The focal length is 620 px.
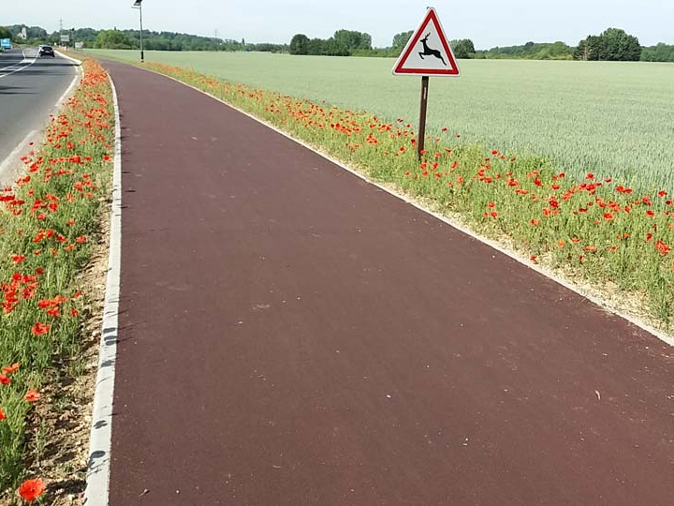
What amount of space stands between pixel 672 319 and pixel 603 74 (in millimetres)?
61803

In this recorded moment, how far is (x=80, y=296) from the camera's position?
4.90m

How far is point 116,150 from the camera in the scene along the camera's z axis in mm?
12035

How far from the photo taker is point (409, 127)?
15.1m

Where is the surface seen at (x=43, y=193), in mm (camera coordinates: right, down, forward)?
(-3574, -725, 7555)

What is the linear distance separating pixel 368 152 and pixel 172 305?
7.11 m

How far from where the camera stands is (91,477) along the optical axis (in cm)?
288

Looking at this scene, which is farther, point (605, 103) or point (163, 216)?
point (605, 103)

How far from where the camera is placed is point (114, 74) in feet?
131

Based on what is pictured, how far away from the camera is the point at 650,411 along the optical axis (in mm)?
3560

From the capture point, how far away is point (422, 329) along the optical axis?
4.60 meters

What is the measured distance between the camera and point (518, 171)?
9.38 m

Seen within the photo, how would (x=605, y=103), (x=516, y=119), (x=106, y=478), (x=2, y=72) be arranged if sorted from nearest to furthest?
(x=106, y=478), (x=516, y=119), (x=605, y=103), (x=2, y=72)

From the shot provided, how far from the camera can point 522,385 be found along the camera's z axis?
382 centimetres

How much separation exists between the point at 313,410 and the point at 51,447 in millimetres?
1349

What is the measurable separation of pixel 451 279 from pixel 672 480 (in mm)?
2902

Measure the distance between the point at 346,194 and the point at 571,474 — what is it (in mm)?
6380

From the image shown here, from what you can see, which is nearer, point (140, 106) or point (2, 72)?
point (140, 106)

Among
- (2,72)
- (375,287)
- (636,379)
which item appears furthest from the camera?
(2,72)

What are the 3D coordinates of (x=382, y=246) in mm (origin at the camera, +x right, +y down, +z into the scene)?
(485, -65, 6607)

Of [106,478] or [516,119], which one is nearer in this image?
[106,478]

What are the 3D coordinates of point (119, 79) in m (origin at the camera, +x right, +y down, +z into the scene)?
(-12.25, -9.78, 34.90)

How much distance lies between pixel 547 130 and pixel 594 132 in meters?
1.37
